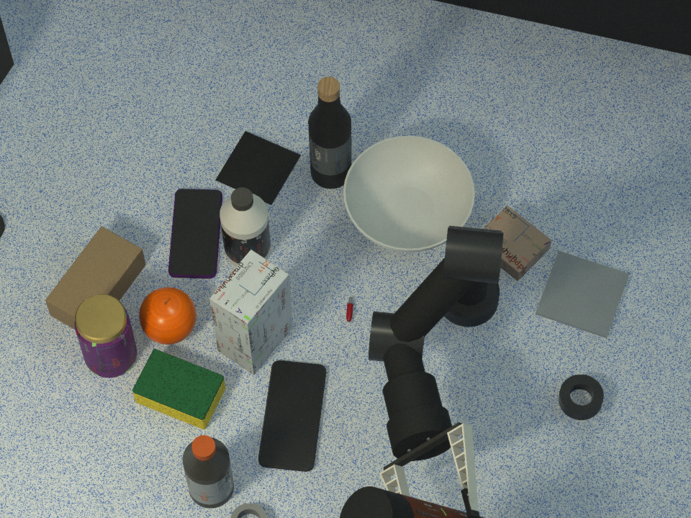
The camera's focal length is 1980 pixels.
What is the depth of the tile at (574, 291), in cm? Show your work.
True span ≈ 10.4 cm
Edges: (547, 282), (618, 306)
Apparent span = √((618 - 547)² + (306 - 282)²) = 75 px
Depth = focal length × true span / apparent span = 1980 × 10.4 / 75 = 274.6 cm
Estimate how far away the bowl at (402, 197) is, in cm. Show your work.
True span ≈ 17.8 cm
Edges: (364, 235), (452, 150)
Apparent span = √((452 - 364)² + (235 - 150)²) = 122 px
Depth = focal length × true span / apparent span = 1980 × 17.8 / 122 = 288.9 cm
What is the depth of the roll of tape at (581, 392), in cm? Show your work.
True span ≈ 6.4 cm
Edges: (575, 418), (586, 375)
Apparent span = √((586 - 575)² + (418 - 375)²) = 44 px
Depth = focal length × true span / apparent span = 1980 × 6.4 / 44 = 288.0 cm
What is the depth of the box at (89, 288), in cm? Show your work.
True span ≈ 14.4 cm
Edges: (64, 323), (127, 240)
Apparent span = √((127 - 64)² + (323 - 240)²) = 104 px
Depth = focal length × true span / apparent span = 1980 × 14.4 / 104 = 274.2 cm
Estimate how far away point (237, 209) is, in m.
2.680
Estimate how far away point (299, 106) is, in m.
2.921
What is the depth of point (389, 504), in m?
2.352
